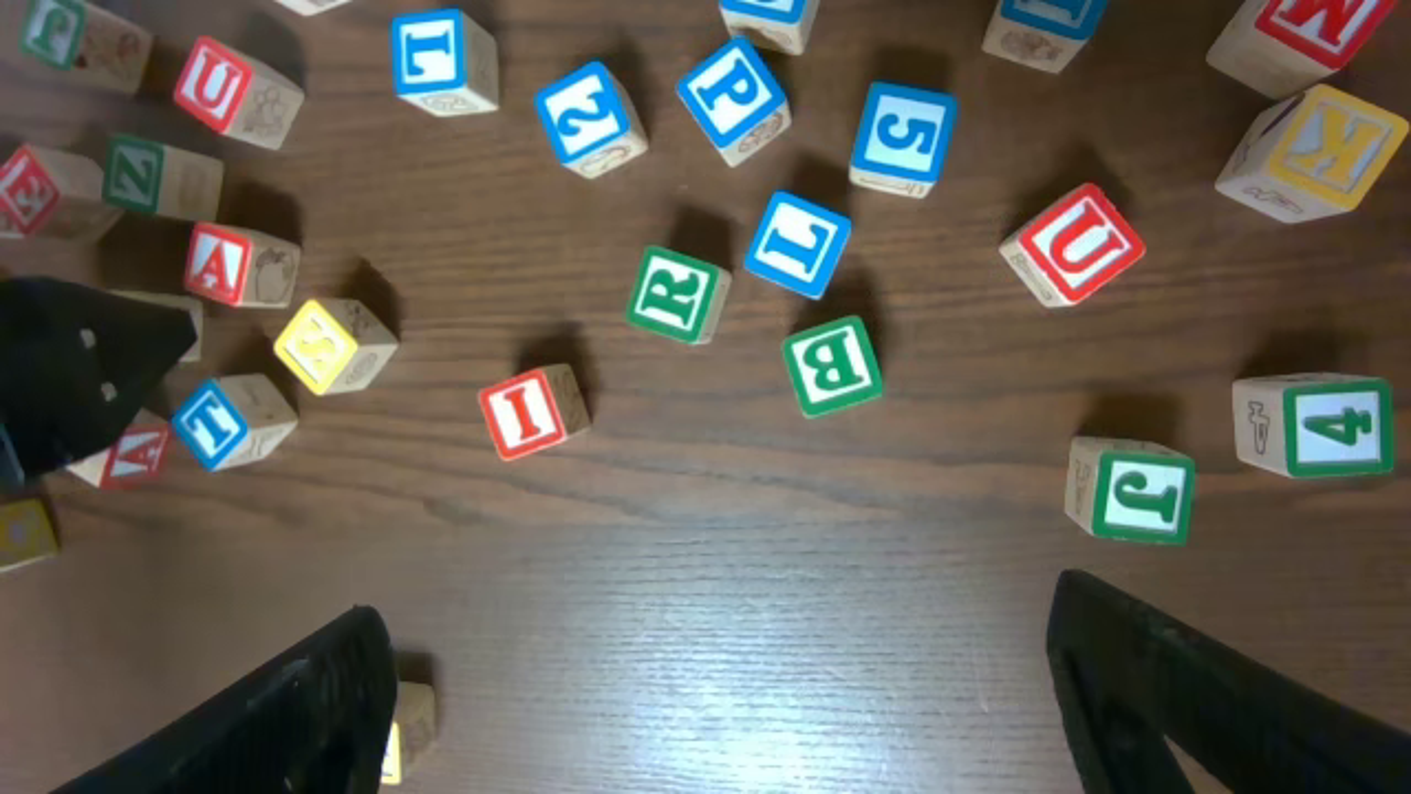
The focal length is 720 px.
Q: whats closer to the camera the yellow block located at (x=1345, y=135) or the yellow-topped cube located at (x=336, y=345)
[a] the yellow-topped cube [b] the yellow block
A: b
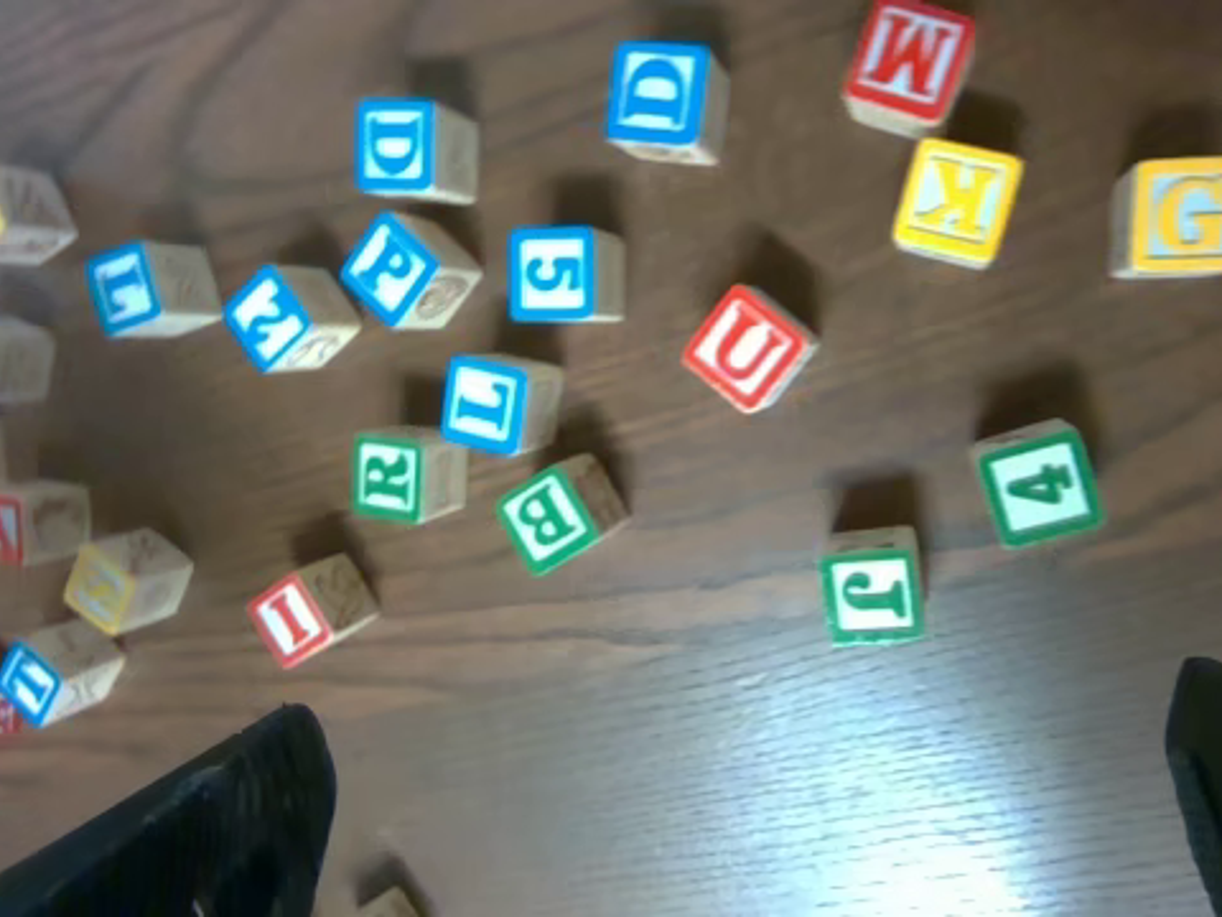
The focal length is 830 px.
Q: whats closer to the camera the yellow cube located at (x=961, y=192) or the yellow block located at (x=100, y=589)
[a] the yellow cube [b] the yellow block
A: a
